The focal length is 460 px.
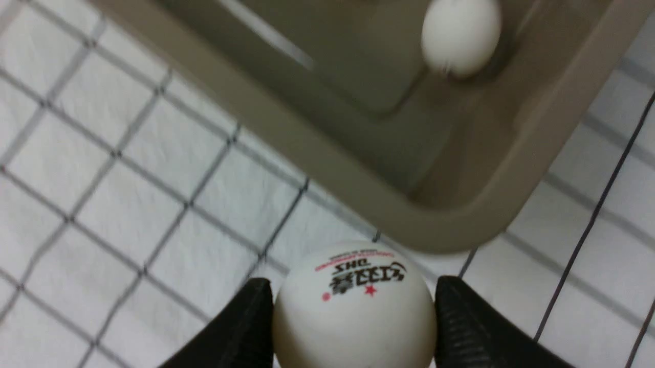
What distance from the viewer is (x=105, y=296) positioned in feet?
0.784

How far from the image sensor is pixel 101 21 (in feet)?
0.854

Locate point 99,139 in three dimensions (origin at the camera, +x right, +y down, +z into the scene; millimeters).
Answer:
(-129, -29, 253)

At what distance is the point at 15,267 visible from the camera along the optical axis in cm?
24.0

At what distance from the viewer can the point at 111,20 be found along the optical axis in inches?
6.59

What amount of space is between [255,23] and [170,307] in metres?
0.161

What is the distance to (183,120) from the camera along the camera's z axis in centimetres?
25.6

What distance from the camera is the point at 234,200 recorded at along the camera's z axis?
251mm

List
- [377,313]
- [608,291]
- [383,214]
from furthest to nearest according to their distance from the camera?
1. [608,291]
2. [383,214]
3. [377,313]

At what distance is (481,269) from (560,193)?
6.3cm

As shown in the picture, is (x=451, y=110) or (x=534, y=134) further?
(x=451, y=110)

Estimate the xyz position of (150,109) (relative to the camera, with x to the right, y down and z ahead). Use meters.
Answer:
(-0.103, -0.046, 0.256)

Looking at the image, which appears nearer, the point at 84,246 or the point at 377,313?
the point at 377,313

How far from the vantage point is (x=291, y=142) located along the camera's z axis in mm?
164

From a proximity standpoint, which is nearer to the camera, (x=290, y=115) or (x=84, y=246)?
(x=290, y=115)

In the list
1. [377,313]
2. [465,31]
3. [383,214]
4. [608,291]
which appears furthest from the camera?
[608,291]

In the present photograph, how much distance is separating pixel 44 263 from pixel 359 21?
213 mm

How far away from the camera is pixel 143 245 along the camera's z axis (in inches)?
9.63

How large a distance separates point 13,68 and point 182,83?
0.091 metres

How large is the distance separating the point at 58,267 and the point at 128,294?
0.127 feet

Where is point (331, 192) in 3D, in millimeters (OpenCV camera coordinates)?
(-2, 0, 162)

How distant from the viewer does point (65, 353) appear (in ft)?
0.764

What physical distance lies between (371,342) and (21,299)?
0.223 m
